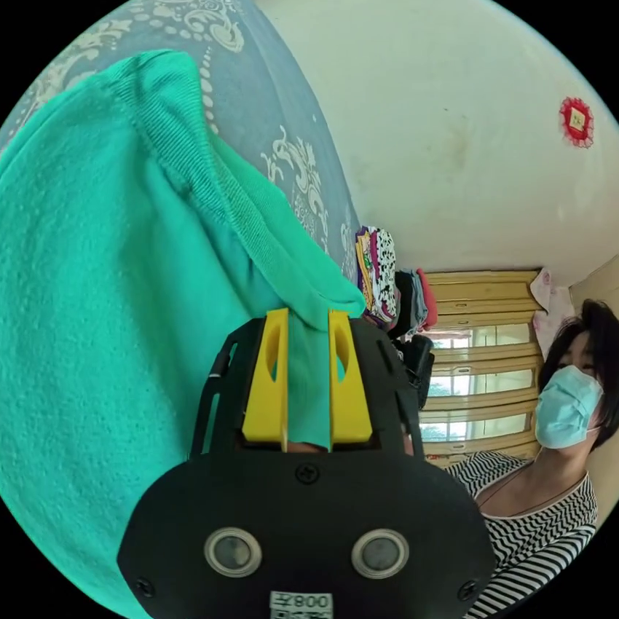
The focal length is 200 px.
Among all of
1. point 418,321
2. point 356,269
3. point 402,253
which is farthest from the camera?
point 402,253

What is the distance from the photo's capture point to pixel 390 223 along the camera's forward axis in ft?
5.04

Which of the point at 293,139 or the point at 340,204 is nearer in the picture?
the point at 293,139

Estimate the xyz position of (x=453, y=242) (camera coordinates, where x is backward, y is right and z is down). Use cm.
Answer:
(-164.3, 138.8, -66.6)

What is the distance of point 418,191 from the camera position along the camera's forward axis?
3.768 ft

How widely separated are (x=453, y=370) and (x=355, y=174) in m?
2.20

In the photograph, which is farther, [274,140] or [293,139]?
[293,139]

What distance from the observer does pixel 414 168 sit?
0.98m

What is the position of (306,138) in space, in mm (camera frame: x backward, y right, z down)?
(-511, -7, -532)

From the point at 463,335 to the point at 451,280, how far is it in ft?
2.19

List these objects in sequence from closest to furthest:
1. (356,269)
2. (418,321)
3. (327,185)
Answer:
(327,185)
(356,269)
(418,321)

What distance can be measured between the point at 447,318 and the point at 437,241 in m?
0.91

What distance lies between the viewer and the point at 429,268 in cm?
222.0

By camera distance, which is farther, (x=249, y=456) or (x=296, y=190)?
(x=296, y=190)

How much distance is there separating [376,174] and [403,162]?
0.19m

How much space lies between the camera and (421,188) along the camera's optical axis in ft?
3.66

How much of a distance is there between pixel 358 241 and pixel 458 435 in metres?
2.44

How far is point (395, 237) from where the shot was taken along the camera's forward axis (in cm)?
171.7

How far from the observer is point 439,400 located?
1.93m

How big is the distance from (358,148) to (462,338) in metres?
2.21

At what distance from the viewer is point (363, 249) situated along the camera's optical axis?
1.22 metres

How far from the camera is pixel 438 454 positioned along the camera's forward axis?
176.1cm

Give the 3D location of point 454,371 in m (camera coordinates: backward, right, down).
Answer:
(-1.926, 1.653, 0.688)
